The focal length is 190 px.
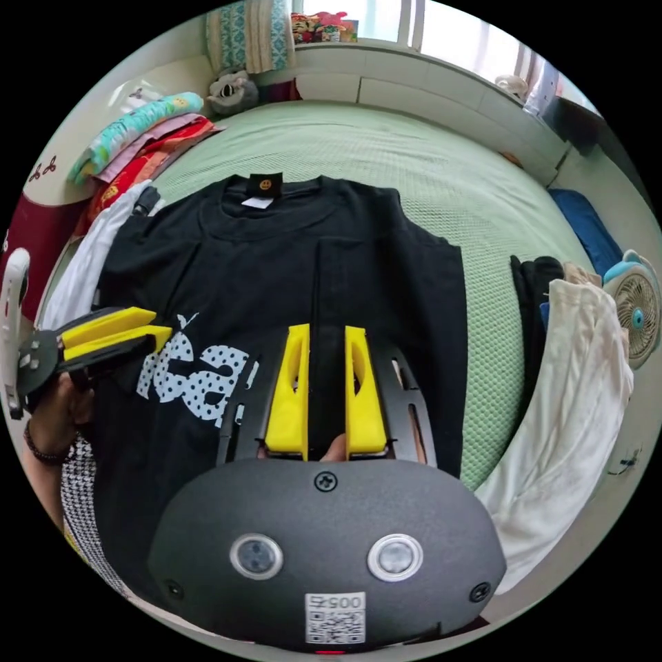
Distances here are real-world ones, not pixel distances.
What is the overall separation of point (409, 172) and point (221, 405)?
17.72 inches

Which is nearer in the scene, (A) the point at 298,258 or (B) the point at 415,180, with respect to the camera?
(A) the point at 298,258

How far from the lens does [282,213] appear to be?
0.681ft

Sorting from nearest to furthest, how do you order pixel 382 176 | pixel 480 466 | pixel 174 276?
1. pixel 480 466
2. pixel 174 276
3. pixel 382 176

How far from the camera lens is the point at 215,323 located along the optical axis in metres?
0.168

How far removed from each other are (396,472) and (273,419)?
47mm

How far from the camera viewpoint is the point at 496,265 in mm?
198

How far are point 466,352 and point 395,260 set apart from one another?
117mm

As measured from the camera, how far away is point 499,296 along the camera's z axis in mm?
183

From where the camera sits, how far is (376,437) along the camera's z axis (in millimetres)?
62

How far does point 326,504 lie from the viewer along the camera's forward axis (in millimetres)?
40

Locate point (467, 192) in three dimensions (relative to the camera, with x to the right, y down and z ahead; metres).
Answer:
(0.263, -0.281, 0.260)

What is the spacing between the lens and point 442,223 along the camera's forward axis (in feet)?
0.716

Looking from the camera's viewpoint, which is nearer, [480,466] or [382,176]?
[480,466]

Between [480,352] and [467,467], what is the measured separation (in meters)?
0.117

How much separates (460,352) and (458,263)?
4.46 inches

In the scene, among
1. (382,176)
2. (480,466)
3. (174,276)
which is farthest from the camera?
(382,176)

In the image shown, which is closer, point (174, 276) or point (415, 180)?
point (174, 276)

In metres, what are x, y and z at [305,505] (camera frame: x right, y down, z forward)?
(-0.007, 0.045, 0.039)

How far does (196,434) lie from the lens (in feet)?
0.444

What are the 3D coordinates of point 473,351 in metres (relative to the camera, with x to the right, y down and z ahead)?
(0.141, 0.016, 0.164)

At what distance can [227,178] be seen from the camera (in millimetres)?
222

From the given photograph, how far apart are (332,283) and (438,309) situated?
107 millimetres
